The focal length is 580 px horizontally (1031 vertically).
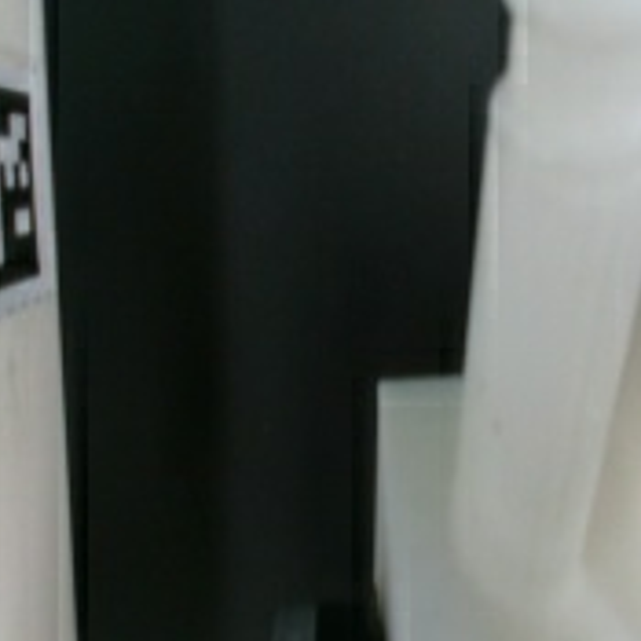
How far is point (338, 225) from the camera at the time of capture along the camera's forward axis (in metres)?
0.124

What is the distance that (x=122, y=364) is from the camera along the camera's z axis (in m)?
0.128

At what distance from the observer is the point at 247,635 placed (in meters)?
0.132

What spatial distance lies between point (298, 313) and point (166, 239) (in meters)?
0.029

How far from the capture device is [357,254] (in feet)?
0.409

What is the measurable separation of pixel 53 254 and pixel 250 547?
5.4 centimetres

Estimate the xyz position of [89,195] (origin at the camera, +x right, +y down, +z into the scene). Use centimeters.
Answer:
(-4.8, -1.5, 12.5)

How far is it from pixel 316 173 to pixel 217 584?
56 mm

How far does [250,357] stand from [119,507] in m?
0.035

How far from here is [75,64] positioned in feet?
0.403

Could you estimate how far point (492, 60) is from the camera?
120 mm

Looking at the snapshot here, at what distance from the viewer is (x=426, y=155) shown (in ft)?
0.401

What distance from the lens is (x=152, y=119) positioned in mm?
123

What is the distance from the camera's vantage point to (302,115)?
0.123m

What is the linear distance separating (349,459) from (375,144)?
0.129ft

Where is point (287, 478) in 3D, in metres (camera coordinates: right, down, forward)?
(-0.007, 0.020, 0.129)

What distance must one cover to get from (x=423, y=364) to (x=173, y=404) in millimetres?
55

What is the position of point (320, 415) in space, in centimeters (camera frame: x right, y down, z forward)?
(0.0, 1.2, 12.8)
